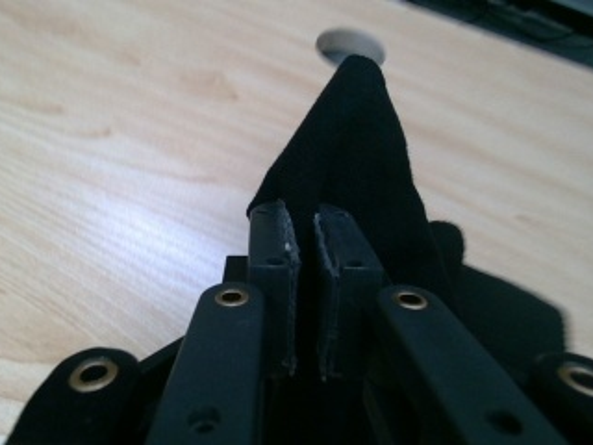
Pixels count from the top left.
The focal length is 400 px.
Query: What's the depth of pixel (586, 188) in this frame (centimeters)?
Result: Roughly 25.0 cm
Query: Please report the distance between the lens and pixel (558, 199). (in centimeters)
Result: Roughly 24.1 cm
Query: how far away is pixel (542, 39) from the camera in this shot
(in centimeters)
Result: Roughly 169.5 cm
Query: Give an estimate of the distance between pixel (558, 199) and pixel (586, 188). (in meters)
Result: Roughly 0.024 m
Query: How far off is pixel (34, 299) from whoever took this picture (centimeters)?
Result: Roughly 15.8 cm
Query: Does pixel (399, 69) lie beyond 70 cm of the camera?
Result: Nope
